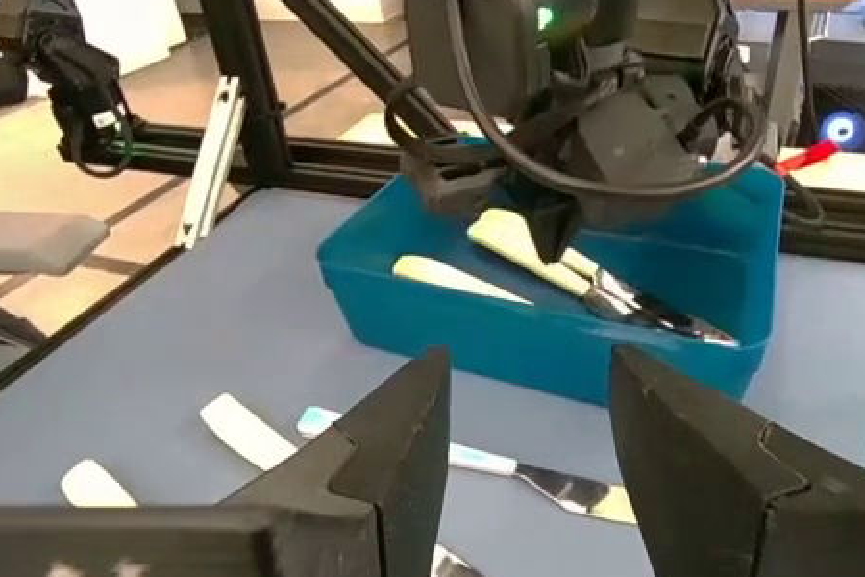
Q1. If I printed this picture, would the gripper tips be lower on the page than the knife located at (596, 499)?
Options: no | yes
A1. no

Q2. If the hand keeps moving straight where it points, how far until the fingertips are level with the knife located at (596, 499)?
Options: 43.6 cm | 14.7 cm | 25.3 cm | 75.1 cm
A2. 14.7 cm

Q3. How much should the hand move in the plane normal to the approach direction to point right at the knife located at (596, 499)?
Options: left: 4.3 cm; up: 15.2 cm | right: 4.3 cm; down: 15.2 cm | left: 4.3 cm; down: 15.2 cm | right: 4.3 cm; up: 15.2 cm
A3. right: 4.3 cm; down: 15.2 cm

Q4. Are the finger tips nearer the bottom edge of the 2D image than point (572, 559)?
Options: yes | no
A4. no

